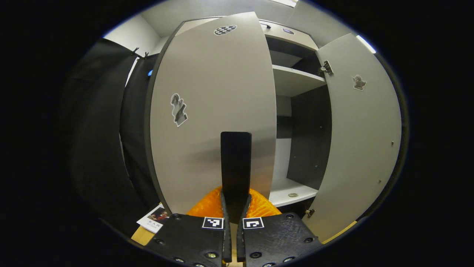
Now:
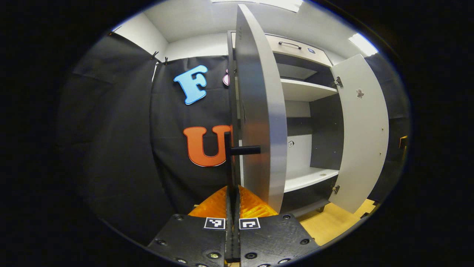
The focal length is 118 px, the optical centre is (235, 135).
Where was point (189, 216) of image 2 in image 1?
on the gripper
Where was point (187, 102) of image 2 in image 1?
hidden
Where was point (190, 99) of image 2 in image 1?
hidden
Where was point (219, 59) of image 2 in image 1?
hidden
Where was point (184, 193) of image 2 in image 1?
[151, 190]
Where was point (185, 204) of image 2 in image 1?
[153, 202]
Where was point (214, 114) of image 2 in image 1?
hidden
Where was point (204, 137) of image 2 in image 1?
hidden
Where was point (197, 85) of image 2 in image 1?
hidden
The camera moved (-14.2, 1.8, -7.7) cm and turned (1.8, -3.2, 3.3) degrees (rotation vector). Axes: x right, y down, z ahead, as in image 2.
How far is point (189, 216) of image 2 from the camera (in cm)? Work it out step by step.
Match in image 1: it moves with the camera, so can't triangulate
Depth by eye ≈ 6.3 cm
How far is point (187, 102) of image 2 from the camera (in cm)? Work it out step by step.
Match in image 1: hidden, so can't triangulate
Depth by eye ≈ 63.2 cm
